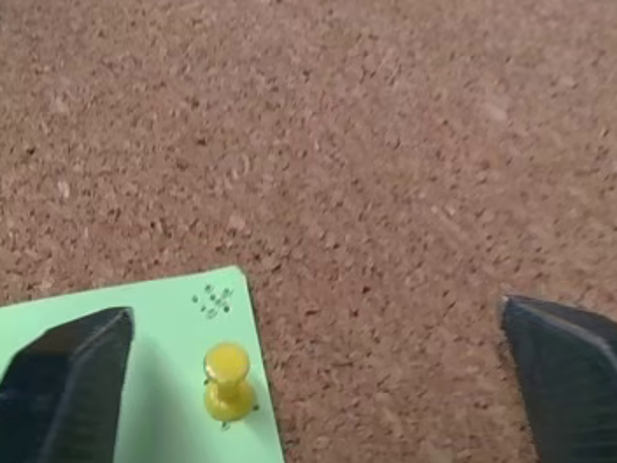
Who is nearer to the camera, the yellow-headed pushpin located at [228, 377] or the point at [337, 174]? yellow-headed pushpin located at [228, 377]
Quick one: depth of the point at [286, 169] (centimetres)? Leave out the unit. 14.2
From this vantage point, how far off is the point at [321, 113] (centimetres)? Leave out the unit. 15.3
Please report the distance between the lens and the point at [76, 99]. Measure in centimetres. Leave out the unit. 15.2
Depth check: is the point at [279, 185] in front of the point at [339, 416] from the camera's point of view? No
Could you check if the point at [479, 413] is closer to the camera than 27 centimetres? Yes
